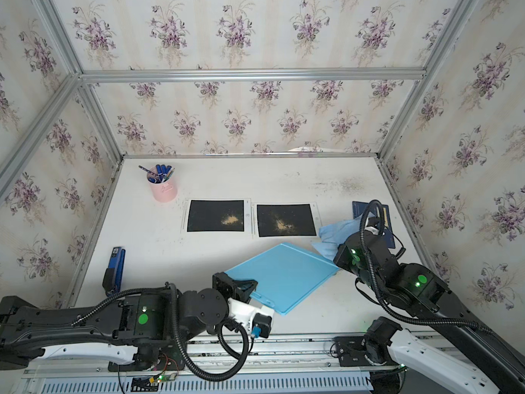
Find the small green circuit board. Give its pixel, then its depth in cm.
(161, 378), 71.1 cm
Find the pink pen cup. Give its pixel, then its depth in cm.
(165, 191), 101.9 cm
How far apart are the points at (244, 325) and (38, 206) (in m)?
0.685
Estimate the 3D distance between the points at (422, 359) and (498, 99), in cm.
68.6
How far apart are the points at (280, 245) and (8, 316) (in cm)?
63.3
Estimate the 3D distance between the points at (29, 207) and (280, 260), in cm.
70.4
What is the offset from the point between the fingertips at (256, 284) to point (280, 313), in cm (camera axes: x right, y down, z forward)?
4.3, 2.1, -9.5
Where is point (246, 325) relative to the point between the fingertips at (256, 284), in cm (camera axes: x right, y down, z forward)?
-2.4, 2.7, -12.8
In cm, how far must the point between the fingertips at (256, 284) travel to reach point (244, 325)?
13.3
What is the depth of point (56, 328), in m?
0.437
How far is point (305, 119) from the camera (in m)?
1.166
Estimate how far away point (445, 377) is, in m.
0.537
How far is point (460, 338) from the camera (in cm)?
45.5
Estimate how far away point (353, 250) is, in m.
0.551
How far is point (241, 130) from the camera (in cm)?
118.8
